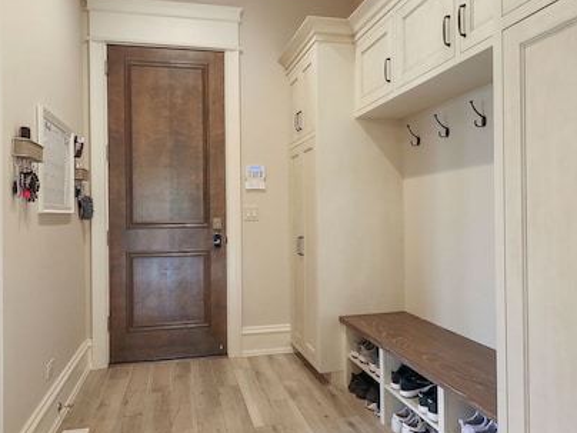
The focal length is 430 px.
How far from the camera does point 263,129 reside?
11.5 ft

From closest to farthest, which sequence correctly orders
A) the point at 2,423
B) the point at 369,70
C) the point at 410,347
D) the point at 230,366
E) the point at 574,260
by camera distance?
the point at 574,260 < the point at 2,423 < the point at 410,347 < the point at 369,70 < the point at 230,366

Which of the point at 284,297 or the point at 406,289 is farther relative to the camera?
the point at 284,297

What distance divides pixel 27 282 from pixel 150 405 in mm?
1091

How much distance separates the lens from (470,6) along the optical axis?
1.76 m

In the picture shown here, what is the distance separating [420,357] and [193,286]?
1.96 meters

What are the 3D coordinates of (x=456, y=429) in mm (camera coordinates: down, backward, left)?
(882, -1801, -693)

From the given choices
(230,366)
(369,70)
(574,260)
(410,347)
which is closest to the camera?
(574,260)

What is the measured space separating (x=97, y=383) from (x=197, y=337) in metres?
0.78

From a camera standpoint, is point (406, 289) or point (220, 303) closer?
point (406, 289)

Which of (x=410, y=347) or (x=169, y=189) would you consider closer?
(x=410, y=347)

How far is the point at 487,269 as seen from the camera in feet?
7.11

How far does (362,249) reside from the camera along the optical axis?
284cm

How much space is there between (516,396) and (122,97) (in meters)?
3.13

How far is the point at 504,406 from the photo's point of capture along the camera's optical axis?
4.19 ft

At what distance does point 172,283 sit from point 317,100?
176cm

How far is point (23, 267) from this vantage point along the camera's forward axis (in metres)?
1.87

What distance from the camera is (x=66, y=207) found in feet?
8.31

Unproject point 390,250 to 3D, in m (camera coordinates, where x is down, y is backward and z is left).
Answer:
(0.23, -2.89, -0.67)

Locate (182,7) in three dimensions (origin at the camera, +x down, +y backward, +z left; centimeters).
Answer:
(-161, -334, 83)

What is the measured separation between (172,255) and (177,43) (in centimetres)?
163

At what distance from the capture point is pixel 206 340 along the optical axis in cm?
341

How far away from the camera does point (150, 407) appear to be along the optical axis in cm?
251
